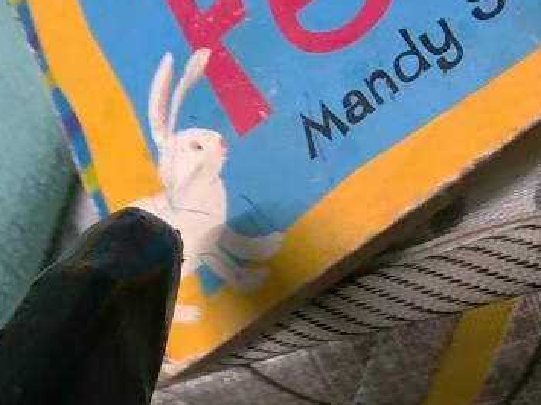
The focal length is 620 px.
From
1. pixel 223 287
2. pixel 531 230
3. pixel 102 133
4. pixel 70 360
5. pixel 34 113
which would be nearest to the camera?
pixel 70 360

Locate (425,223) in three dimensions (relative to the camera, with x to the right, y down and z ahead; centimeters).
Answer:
(2.6, 0.4, 10.1)

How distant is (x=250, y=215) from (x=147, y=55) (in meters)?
0.042

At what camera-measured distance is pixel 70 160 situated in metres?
0.159

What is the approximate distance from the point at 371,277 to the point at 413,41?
0.040 metres

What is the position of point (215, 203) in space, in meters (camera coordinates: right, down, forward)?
(-0.010, 0.000, 0.116)

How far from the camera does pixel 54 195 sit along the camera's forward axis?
0.161 metres

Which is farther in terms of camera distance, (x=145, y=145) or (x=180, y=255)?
(x=145, y=145)

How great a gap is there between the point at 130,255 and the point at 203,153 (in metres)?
0.040

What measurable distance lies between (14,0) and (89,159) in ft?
0.152

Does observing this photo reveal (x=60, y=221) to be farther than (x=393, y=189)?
Yes

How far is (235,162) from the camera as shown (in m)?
0.113

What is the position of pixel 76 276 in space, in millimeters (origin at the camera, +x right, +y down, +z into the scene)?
(-22, 9, 73)

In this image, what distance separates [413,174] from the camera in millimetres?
93

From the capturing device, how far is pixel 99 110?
137 millimetres

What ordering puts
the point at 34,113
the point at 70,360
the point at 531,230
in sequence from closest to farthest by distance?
the point at 70,360
the point at 531,230
the point at 34,113

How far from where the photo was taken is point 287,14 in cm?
10.8

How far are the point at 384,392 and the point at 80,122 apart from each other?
3.45 inches

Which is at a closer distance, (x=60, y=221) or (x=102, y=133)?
(x=102, y=133)

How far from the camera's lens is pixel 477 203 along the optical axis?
97 millimetres

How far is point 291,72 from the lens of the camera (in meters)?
0.107

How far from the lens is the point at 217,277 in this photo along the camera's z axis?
115 mm

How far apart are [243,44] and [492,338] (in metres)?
0.070
